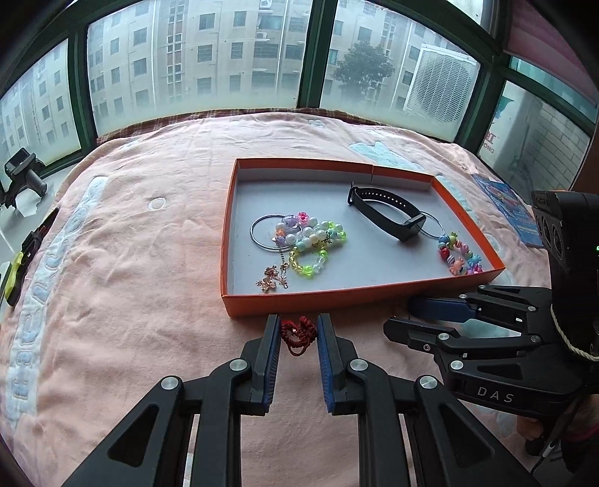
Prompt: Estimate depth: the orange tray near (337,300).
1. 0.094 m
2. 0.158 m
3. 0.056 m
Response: 2.

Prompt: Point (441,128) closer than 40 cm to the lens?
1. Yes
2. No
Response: 2.

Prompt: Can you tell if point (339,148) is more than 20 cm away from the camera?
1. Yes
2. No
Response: 1.

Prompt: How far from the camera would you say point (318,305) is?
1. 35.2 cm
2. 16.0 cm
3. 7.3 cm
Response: 2.

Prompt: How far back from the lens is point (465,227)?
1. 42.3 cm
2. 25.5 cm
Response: 2.

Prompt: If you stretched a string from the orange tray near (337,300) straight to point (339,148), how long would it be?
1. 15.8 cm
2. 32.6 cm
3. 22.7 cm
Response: 2.

